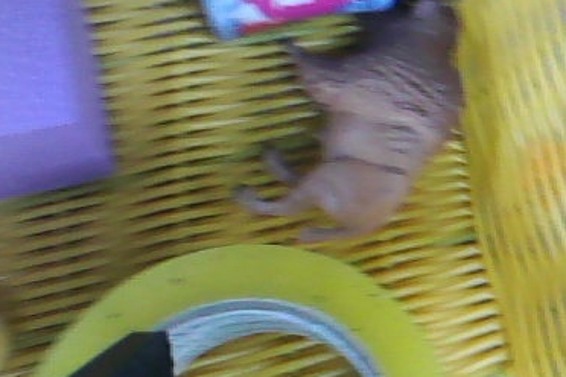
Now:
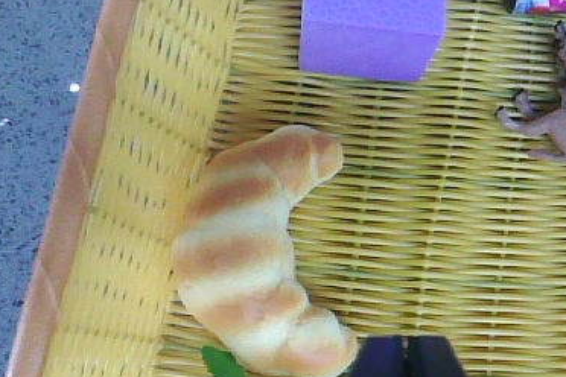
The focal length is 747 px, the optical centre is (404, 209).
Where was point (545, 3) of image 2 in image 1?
[259, 17]
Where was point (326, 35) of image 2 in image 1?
out of view
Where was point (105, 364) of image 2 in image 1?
out of view
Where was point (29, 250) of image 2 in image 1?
out of view
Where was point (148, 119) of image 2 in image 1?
out of view
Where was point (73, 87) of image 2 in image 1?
out of view
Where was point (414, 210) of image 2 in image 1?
hidden
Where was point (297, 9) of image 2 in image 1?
out of view
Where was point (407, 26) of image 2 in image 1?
[15, 120]
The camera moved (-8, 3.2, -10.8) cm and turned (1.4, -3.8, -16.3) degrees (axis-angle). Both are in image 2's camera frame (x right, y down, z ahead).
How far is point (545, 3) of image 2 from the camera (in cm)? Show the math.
In image 1: (259, 17)
Lens distortion: small
Corrected for the turn = (259, 17) rotated by (-1.4, 3.8, 16.3) degrees = (366, 12)
Parallax in x = 366 − 545 = -179 px
Pixels from centre = 366 − 404 = -38 px
Depth = (focal length × move right − pixels from centre × move ahead) ÷ parallax = (747 × (-8) − (-38) × (-10.8)) ÷ (-179) = (-5976 − 410.4) ÷ (-179) = -6386.4 ÷ (-179) = 35.7 cm
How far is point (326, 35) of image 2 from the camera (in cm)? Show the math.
In image 1: out of view, so can't triangulate
Estimated depth ≈ 32.1 cm
